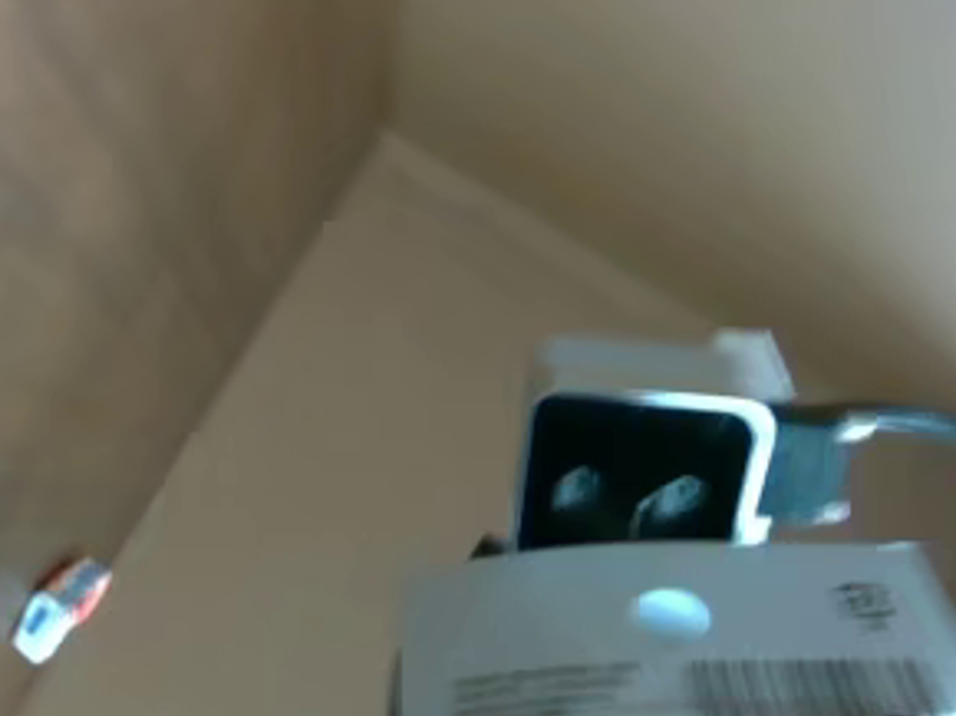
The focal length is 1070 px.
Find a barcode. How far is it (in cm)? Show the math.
Position in the image: (766, 701)
Edge pixels: (697, 701), (934, 701)
Size in pixels = 934 − 697 = 237 px
Actual size ≈ 2.7 cm
Depth = focal length × actual size ÷ size in pixels = 1070 × 2.7 ÷ 237 = 12.2 cm
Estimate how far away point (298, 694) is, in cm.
92.1
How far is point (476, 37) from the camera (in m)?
0.743
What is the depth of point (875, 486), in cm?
92.0
